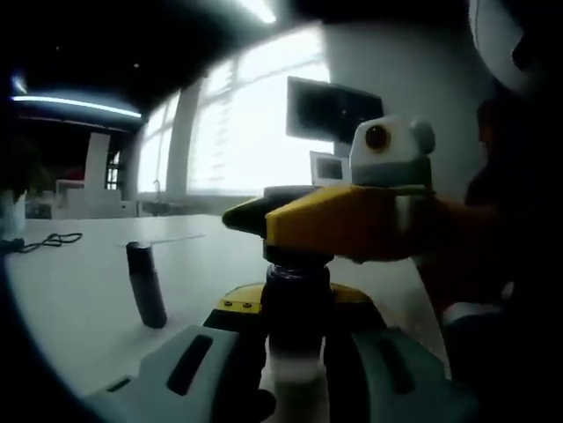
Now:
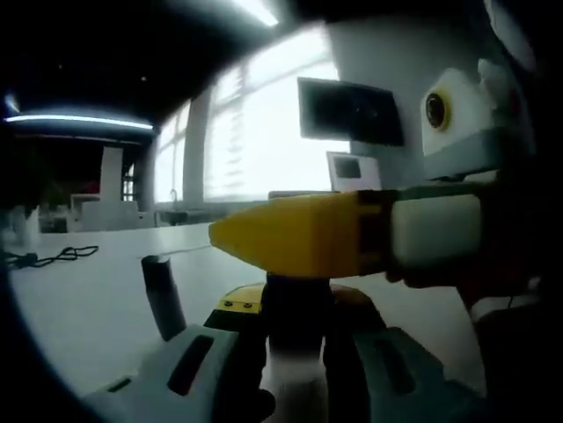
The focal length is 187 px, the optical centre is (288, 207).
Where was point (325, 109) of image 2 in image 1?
[313, 110]
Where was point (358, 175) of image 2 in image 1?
[339, 176]
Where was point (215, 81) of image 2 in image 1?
[206, 73]
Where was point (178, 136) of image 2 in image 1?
[165, 125]
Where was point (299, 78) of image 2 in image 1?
[290, 77]
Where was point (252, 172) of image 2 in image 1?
[235, 166]
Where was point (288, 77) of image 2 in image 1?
[280, 75]
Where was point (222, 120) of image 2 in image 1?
[210, 112]
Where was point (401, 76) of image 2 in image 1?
[392, 82]
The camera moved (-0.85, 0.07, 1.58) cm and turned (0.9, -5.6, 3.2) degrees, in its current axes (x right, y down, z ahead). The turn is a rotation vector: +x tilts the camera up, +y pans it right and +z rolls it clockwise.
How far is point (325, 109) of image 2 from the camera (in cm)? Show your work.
Match in image 1: (313, 110)
Lens distortion: too large to triangulate
Depth by eye: about 88.2 cm
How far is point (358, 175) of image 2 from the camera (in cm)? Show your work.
Match in image 1: (339, 176)
Lens distortion: small
Corrected for the turn = (339, 176) rotated by (-0.9, 5.6, -3.2) degrees = (357, 175)
Parallax in x = 357 - 358 = -1 px, too small to triangulate
Depth by eye: about 98.5 cm
